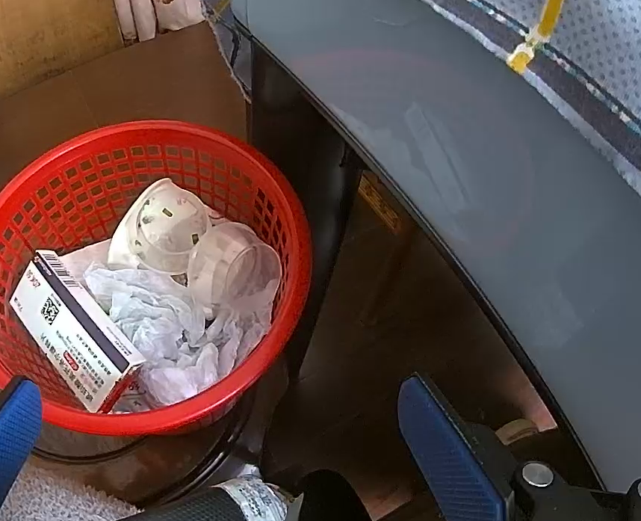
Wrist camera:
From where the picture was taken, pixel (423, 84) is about 12.5 centimetres away.
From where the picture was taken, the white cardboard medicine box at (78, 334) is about 23.0 centimetres away.
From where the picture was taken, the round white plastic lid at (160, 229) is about 28.1 centimetres away.
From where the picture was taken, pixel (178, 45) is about 130.1 centimetres away.
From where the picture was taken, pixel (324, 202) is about 36.8 centimetres away.
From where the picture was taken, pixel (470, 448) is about 8.3 centimetres away.
